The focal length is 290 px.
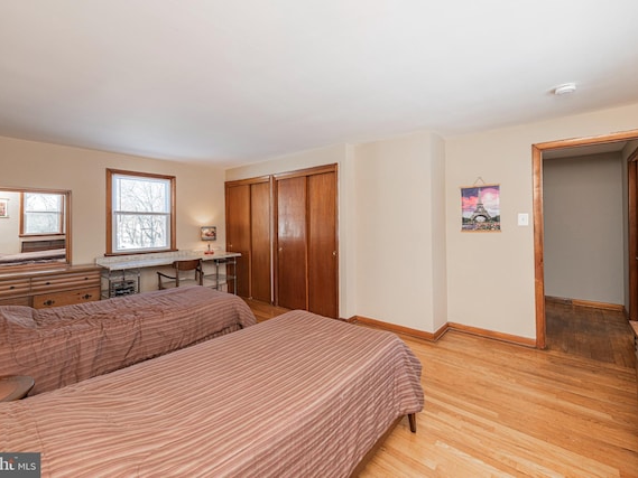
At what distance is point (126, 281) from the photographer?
162 inches

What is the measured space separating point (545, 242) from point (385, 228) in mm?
3021

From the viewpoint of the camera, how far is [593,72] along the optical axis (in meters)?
2.00

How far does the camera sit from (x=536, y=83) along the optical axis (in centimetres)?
216

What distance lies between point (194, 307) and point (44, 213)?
272 centimetres

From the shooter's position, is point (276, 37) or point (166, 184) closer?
point (276, 37)

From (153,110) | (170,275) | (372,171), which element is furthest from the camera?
(170,275)

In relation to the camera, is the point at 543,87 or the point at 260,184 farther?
the point at 260,184

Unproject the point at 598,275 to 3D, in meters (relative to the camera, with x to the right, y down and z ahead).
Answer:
(4.14, 0.55, 4.31)

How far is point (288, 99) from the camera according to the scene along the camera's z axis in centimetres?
244

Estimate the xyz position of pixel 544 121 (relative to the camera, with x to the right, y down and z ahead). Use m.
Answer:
(2.30, -1.20, 2.97)

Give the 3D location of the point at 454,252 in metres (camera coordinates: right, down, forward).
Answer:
(1.68, 0.17, 3.61)

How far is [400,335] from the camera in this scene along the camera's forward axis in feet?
11.5

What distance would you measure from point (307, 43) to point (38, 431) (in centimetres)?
205

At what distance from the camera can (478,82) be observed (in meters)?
2.14

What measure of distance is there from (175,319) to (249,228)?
2860 mm

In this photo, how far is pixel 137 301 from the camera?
2.75 meters

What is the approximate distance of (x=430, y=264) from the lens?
10.8ft

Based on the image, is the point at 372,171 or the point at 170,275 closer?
the point at 372,171

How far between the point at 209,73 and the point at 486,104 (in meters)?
2.28

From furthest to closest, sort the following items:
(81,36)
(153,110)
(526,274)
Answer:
(526,274) → (153,110) → (81,36)

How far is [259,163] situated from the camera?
495 centimetres

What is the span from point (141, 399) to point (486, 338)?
3439mm
